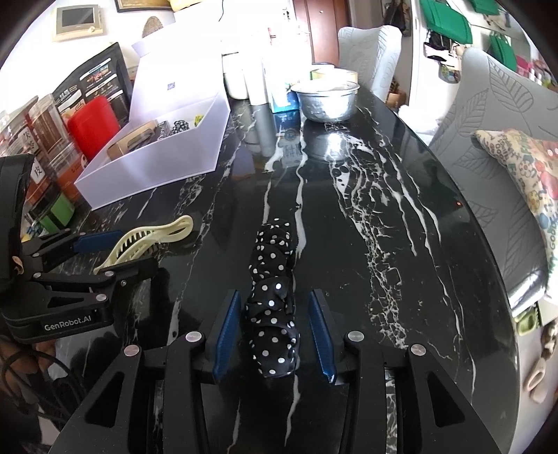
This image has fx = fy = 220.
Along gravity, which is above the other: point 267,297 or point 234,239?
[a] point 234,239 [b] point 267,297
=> [b] point 267,297
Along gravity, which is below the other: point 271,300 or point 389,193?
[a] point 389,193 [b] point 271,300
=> [a] point 389,193
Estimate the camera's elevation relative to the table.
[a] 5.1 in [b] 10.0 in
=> [a] 5.1 in
